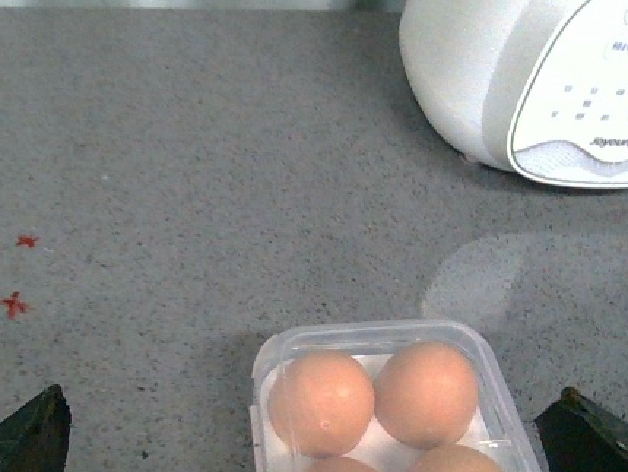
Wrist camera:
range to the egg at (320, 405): 22 centimeters
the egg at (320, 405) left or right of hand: right
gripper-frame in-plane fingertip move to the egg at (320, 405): 2 centimeters right / 8 centimeters down
